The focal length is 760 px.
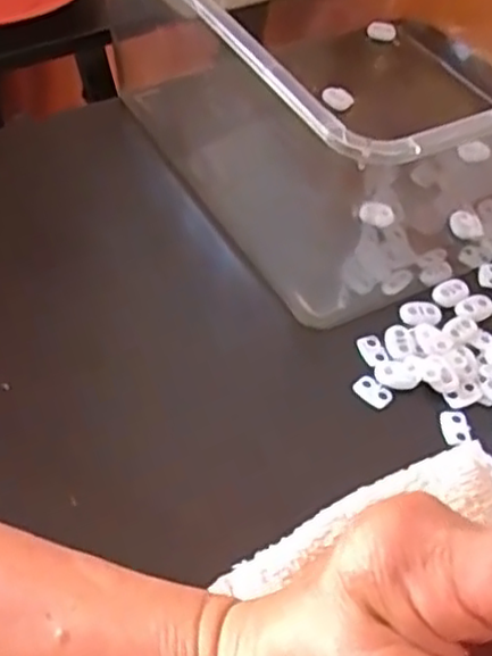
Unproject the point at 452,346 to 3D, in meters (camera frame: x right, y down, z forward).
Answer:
(0.109, 0.009, 0.419)

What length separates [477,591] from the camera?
0.205m

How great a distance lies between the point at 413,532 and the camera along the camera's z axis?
0.218 metres

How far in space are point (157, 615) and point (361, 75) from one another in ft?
1.724

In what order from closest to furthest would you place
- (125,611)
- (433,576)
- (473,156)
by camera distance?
(433,576)
(125,611)
(473,156)

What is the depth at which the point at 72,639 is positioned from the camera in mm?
247

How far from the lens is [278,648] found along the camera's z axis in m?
0.229

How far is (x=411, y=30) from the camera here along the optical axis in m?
0.639

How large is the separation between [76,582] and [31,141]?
32.2 cm

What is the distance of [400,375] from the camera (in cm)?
40.2

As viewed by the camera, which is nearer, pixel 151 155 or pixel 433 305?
pixel 433 305

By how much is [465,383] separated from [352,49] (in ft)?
1.155

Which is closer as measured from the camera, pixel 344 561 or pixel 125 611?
pixel 344 561

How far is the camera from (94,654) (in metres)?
0.245

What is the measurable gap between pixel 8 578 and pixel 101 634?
0.132 ft

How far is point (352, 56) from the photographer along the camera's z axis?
0.644 metres

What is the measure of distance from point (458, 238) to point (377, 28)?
236mm

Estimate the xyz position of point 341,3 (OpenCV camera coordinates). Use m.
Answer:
(0.088, -0.300, 0.707)

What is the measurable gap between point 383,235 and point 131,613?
32.0cm

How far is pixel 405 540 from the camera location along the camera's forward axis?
0.708ft

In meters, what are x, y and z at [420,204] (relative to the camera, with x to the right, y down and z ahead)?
(0.113, -0.081, 0.507)

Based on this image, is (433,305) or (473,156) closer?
(433,305)

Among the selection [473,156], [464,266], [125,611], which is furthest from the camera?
[473,156]
